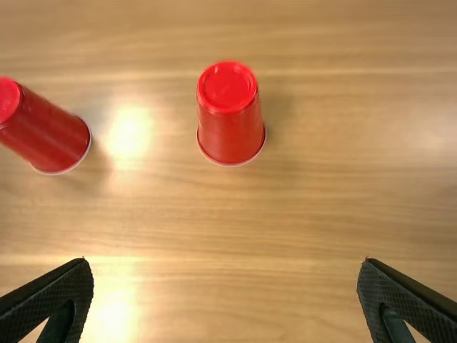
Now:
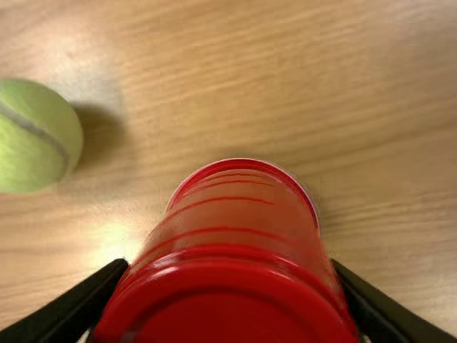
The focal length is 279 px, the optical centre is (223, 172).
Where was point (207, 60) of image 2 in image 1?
[310, 116]
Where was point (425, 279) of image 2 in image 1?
[406, 243]
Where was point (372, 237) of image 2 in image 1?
[380, 215]
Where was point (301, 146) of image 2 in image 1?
[349, 163]
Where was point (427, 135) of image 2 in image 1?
[411, 172]
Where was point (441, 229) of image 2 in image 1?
[416, 218]
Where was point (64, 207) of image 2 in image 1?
[222, 165]
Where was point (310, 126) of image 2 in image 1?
[355, 155]
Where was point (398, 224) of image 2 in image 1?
[394, 211]
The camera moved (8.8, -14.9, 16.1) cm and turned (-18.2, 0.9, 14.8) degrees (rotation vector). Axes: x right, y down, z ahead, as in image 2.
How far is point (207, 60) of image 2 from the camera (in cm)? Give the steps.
In image 1: (310, 116)
Lens distortion: small
Without the rotation = (310, 116) rotated by (18.2, -0.9, -14.8) degrees = (285, -9)
Shift in x = 285 - 207 = 78 px
Pixels from centre = 285 - 223 = 62 px
Depth = (focal length * move right - pixels from centre * move ahead) / shift = (279 * 8.8 - 62 * 16.1) / 78 = (2455.2 - 998.2) / 78 = 1457 / 78 = 18.7 cm
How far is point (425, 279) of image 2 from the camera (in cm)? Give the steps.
In image 1: (406, 243)
Lens distortion: small
Without the rotation = (406, 243) rotated by (18.2, -0.9, -14.8) degrees = (400, 106)
Shift in y = 106 - 279 = -173 px
Pixels from centre = 106 - 172 = -66 px
Depth = (focal length * move down - pixels from centre * move ahead) / shift = (279 * (-14.9) - (-66) * 16.1) / (-173) = (-4157.1 - (-1062.6)) / (-173) = -3094.5 / (-173) = 17.9 cm
